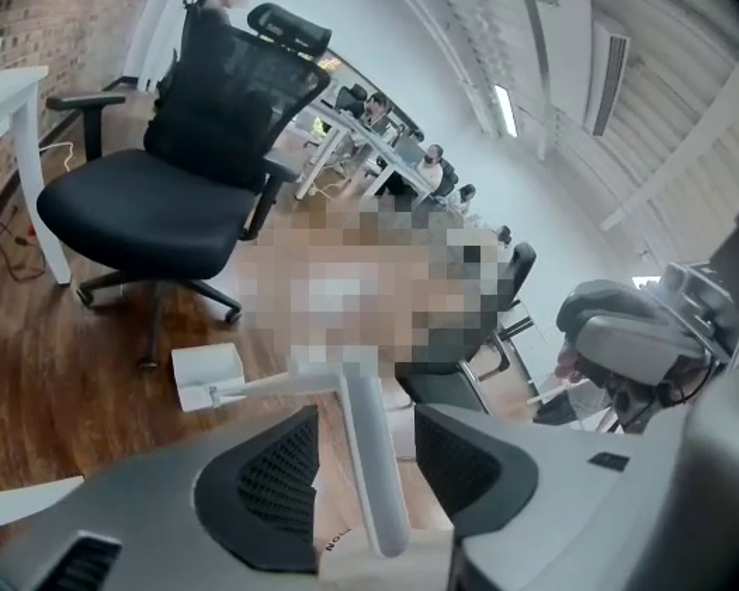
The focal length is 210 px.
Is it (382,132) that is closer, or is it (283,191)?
(283,191)

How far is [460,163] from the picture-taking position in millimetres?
3802

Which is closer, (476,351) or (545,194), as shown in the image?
(476,351)

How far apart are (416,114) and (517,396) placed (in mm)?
5109

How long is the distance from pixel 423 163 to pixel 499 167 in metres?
2.42

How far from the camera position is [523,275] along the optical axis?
46.1cm

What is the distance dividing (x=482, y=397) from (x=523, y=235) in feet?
12.92

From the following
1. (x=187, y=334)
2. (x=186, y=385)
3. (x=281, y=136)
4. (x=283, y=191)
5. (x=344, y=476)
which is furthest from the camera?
(x=281, y=136)

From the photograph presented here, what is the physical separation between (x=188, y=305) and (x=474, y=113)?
5494mm

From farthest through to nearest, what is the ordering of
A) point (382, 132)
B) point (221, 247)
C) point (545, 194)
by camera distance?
point (545, 194)
point (382, 132)
point (221, 247)

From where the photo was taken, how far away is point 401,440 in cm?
104.3

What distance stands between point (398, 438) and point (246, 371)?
34.16 inches

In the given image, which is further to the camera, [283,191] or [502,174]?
[502,174]

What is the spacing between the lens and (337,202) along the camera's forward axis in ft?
6.84

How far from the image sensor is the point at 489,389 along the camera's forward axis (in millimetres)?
2128

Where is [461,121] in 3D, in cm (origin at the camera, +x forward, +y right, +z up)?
(350.0, 193.7, 363.8)

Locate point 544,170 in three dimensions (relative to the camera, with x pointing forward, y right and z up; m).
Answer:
(2.906, 3.200, 2.282)

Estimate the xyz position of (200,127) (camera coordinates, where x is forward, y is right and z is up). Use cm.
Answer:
(46.5, -55.1, 55.7)

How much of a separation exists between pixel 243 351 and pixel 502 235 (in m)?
3.78

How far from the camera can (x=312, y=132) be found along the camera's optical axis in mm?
2746

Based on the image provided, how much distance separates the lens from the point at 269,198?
0.48 m

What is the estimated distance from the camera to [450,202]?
120.99 inches

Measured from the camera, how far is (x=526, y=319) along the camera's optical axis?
8.437 ft
